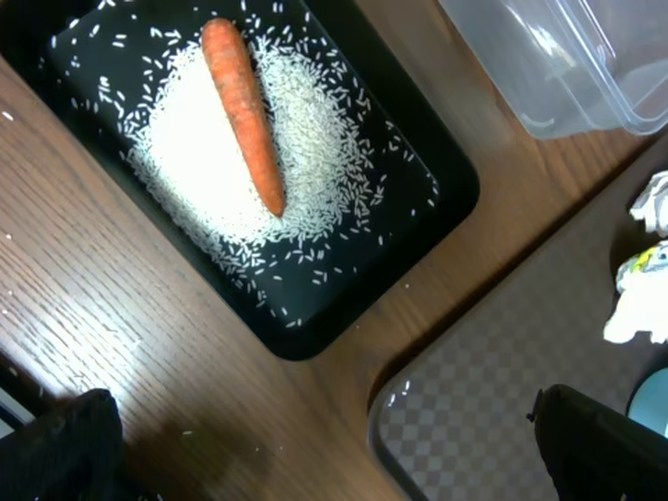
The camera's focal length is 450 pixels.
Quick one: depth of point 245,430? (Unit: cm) Its depth is about 32.0 centimetres.
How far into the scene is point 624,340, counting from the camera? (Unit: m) Roughly 0.396 metres from the viewpoint.
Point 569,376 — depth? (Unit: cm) I'd estimate 38.8 centimetres.
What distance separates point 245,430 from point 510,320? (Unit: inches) I'd say 8.8 inches.
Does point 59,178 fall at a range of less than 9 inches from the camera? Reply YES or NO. NO
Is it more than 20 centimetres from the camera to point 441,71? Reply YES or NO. YES
